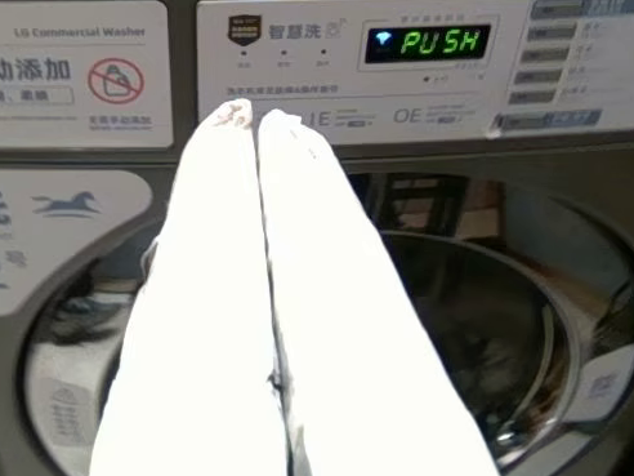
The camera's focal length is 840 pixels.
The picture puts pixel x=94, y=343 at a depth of 66 cm.
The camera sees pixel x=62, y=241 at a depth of 57 cm.
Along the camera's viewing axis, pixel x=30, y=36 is 45 cm out.
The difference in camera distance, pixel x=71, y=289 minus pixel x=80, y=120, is 12 cm.
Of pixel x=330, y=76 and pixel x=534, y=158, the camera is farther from pixel x=534, y=158.
